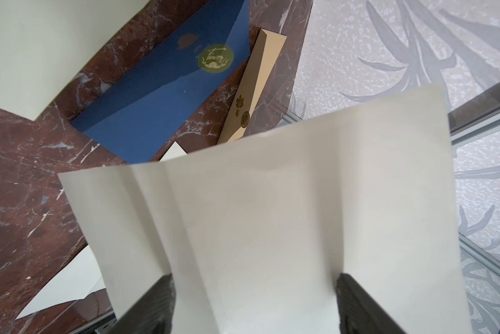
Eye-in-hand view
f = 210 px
> Project the fingertip-to-navy envelope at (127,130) vector onto the approach axis: how long is it in mm? Tell me briefly.
Looks like 146 millimeters.
> Quick sanity check: is the paper at (32,24) closer than 90 millimeters to the end effector tips?
Nope
> What move in the plane at right angles to the fingers makes the tool tip face the navy envelope head-on in mm? Tell me briefly.
Translate 129 millimeters left and 18 millimeters up.
